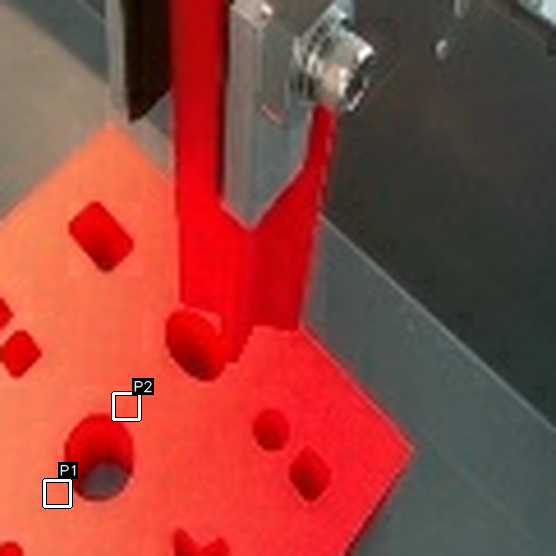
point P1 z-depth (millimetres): 338
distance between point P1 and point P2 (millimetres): 48
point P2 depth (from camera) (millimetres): 363
